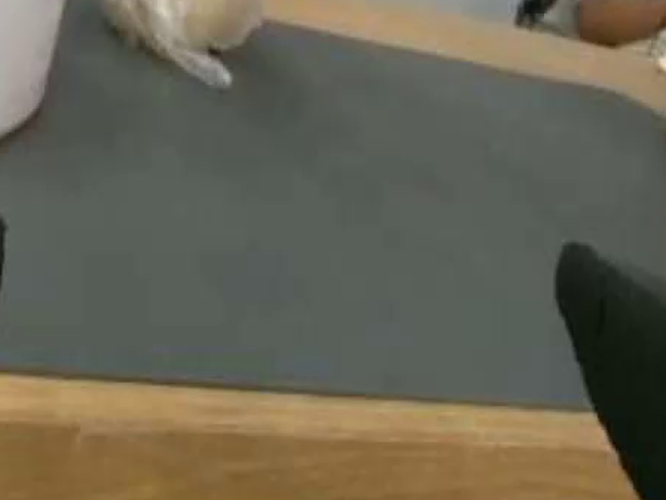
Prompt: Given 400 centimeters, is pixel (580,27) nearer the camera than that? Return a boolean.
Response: True

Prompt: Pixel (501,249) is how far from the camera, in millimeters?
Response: 326 millimeters.

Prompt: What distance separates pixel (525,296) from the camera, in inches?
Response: 11.5 inches.

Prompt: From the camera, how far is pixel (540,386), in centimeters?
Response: 23.7 centimeters.

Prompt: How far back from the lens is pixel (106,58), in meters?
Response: 0.392 meters.

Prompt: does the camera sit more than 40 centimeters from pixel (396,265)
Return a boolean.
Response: False

